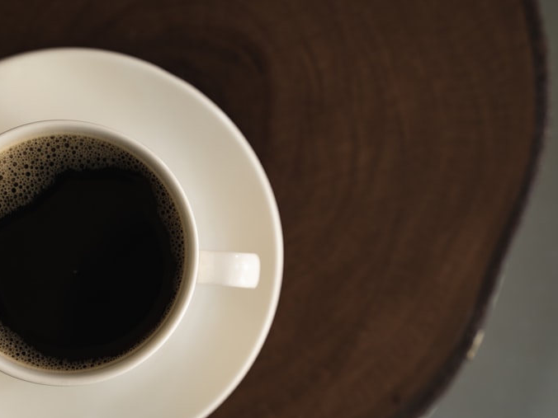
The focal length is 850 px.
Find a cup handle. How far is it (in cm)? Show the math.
Position in the image: (229, 269)
Edge pixels: (198, 266), (260, 271)
Apparent size = √((260 - 198)² + (271 - 266)²) = 62 px
Actual size ≈ 2.0 cm
Depth = focal length · actual size / apparent size = 850 · 2.0 / 62 = 27.4 cm
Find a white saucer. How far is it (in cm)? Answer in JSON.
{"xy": [210, 309], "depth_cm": 31.1}
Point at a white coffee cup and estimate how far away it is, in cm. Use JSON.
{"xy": [163, 331], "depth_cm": 27.0}
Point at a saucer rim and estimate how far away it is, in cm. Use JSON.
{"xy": [257, 180], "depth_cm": 30.4}
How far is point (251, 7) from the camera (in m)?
0.319
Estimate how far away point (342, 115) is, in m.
0.322
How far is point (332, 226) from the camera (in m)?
0.324
